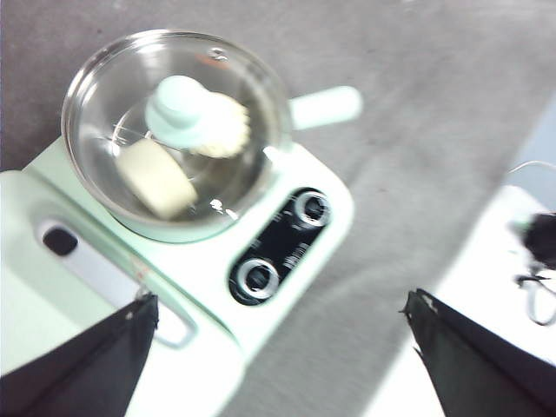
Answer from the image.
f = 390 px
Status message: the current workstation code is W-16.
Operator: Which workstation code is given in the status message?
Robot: The workstation code given is W-16.
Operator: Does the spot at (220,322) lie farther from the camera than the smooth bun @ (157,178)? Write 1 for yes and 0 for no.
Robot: 1
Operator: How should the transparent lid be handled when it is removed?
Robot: The lid should be grasped by its central knob and lifted gently straight upwards.
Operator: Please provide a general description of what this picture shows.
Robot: The picture shows a pale green kitchen appliance on a grey surface, with cream-coloured food items visible beneath a clear lid and two dark gripper jaws at the lower edge.
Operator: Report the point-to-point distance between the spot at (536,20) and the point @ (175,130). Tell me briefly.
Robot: Estimated: 615 mm.
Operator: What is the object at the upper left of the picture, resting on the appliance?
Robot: It is a round pan with a transparent lid and a pale green handle.
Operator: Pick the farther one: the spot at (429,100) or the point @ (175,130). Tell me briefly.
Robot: The farther one is the spot at (429,100).
